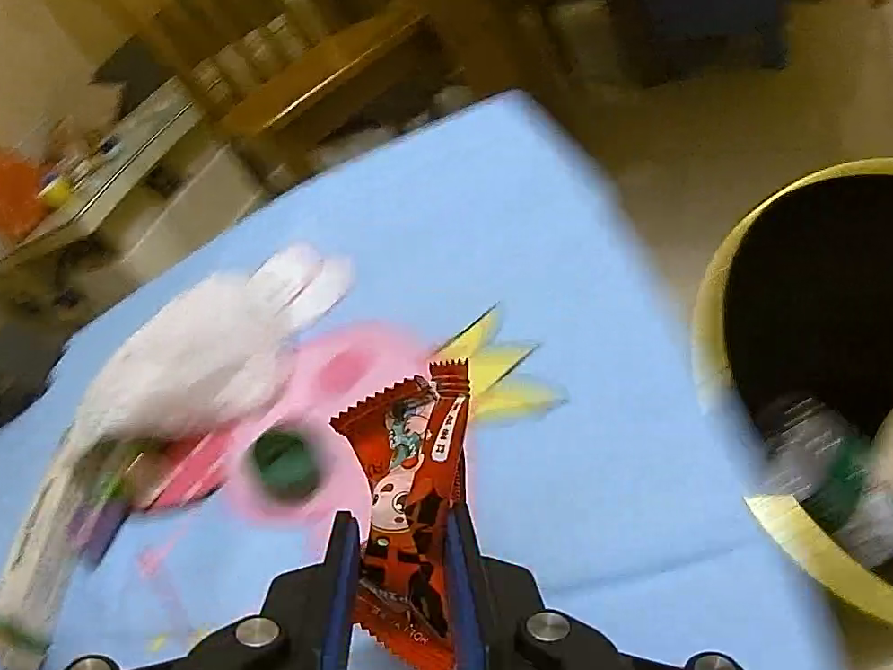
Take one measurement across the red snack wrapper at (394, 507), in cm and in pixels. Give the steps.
Real size ≈ 6.4 cm
Edge pixels: (386, 650), (403, 379)
Size in pixels = √((403 − 386)² + (650 − 379)²) = 272 px
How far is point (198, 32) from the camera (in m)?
0.937
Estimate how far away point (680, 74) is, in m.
1.097
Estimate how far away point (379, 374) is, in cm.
24.2
